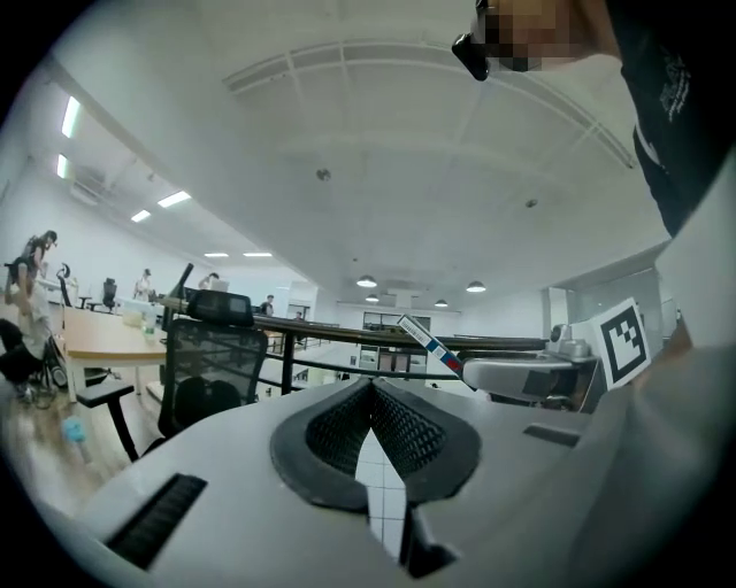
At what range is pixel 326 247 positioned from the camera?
474.4 centimetres

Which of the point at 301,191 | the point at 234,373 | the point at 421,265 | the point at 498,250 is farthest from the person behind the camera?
the point at 421,265

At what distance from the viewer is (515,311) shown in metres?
3.981

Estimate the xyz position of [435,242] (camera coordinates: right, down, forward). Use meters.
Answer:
(1.681, -1.283, 4.156)

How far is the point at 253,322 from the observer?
0.793 m

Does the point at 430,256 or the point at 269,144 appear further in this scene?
the point at 430,256

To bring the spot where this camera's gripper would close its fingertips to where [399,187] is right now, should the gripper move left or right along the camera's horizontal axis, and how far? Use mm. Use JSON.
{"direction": "right", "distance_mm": 543}

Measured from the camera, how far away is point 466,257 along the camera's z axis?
454.3 centimetres

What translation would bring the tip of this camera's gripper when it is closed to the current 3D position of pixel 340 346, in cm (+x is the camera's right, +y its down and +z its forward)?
(-130.2, 240.9, 768.7)

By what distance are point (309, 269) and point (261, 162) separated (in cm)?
277.2

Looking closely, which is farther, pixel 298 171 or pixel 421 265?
pixel 421 265

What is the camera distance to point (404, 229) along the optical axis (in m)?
3.837

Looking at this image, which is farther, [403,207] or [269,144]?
[403,207]

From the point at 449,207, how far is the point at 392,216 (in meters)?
1.172

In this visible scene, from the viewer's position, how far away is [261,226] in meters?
2.397

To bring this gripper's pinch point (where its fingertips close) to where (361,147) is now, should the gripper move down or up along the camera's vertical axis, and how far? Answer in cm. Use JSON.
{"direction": "up", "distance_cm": 221.2}

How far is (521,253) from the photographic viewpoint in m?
3.504

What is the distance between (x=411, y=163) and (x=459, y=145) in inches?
30.69

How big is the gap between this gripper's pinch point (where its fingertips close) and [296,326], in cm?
100.8

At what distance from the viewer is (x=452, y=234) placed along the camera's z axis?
379.1 centimetres

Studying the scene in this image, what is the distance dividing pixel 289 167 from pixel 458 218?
11.187ft

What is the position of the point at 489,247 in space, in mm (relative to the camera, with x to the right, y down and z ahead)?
(3148, -1204, 3943)

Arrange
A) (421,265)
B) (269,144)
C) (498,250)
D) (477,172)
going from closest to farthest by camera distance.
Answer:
(269,144) → (477,172) → (498,250) → (421,265)

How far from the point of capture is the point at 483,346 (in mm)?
920

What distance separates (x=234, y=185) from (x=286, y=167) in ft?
3.507

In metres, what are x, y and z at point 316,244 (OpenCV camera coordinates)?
(-1.334, -1.267, 4.260)

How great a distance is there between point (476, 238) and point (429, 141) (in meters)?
2.668
